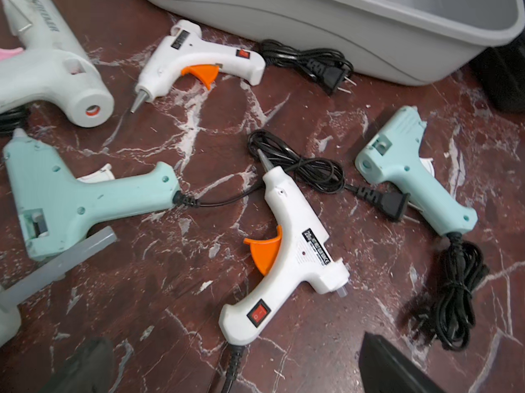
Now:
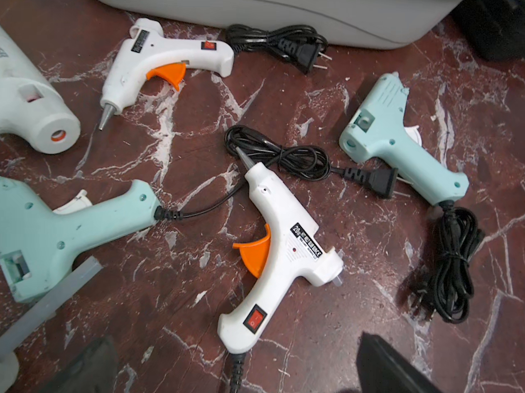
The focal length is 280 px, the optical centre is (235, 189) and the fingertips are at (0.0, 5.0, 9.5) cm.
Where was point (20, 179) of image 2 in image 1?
[50, 144]
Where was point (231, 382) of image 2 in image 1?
[227, 373]
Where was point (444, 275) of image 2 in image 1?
[446, 303]
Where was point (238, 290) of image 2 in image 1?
[243, 285]
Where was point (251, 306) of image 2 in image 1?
[256, 300]
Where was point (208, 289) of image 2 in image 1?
[214, 280]
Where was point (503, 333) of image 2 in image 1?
[500, 373]
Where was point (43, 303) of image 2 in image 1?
[56, 262]
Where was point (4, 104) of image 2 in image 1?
[49, 72]
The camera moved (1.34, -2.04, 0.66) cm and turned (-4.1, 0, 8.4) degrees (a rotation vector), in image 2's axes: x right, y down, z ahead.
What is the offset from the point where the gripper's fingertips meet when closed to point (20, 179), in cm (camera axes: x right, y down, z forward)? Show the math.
Match in image 1: (50, 144)
Lens distortion: small, but non-square pixels can throw off triangulation
Estimated depth ~ 23.4 cm
Right of the camera = (x - centre x) * depth / focal length = (20 - 235) * 23.4 / 280 = -18.0 cm
Down from the camera = (y - centre y) * depth / focal length = (179 - 189) * 23.4 / 280 = -0.8 cm
From the fingertips = (right, down, depth) - fingertips = (-18.0, -0.8, 23.4) - (0.0, 5.0, 9.5) = (-18.0, -5.8, 13.9) cm
Would closing now pinch that exact spot? no
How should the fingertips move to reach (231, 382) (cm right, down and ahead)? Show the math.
Match in image 1: (227, 373)
Lens distortion: small
Without the rotation = (227, 373) rotated by (4.1, 0, -8.4) degrees = (252, 345)
Disparity in y = 345 - 382 = -37 px
Pixels from centre = 345 - 189 = 156 px
Depth = (focal length * move down - pixels from centre * move ahead) / disparity = (280 * (-2.04) - 156 * 0.66) / (-37) = (-571.2 - 102.96) / (-37) = -674.16 / (-37) = 18.2 cm
Right of the camera ~ -0.2 cm
Down from the camera ~ 11.8 cm
From the fingertips = (right, down, depth) - fingertips = (-0.2, 11.8, 18.2) - (0.0, 5.0, 9.5) = (-0.2, 6.8, 8.7) cm
Would closing now pinch that exact spot? no
